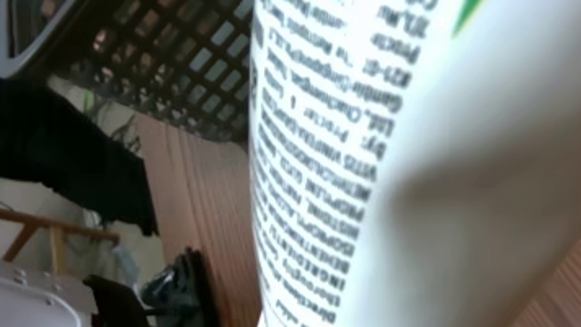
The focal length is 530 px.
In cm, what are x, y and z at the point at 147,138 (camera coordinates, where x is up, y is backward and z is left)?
(4.1, -88.0, 22.8)

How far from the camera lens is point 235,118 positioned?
0.653 m

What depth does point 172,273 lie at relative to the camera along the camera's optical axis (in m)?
0.629

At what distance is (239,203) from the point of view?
0.653 meters

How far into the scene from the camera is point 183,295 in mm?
596

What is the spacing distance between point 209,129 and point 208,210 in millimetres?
105

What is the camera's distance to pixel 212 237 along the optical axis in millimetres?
654

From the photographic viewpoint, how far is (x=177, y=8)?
0.526 m

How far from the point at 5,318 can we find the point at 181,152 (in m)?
0.396

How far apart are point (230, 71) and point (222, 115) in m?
0.061

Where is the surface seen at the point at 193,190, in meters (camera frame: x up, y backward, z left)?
(-0.036, -0.728, 0.128)

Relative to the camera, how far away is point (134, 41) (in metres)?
0.524

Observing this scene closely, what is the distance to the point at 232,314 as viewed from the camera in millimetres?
576

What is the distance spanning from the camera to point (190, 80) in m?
0.590

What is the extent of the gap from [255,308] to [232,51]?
10.86 inches

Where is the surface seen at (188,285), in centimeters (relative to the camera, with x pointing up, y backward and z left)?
(-13.5, -60.0, 11.1)

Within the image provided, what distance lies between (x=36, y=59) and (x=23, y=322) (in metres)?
0.218
